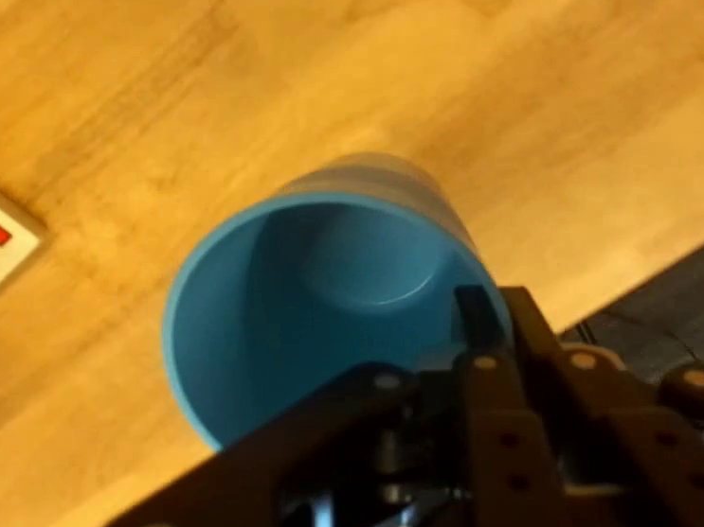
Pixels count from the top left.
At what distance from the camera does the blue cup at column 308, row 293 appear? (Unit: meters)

I'd estimate 0.233 m.

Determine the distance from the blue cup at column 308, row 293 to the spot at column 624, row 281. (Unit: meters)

Roughly 0.177 m.

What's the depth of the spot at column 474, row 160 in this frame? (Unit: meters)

It's roughly 0.297 m from the lens.

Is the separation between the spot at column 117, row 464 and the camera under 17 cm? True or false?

false

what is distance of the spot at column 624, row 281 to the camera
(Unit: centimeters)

I'd say 33.2 cm.

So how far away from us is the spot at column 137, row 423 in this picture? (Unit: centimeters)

It's roughly 35.3 cm from the lens.

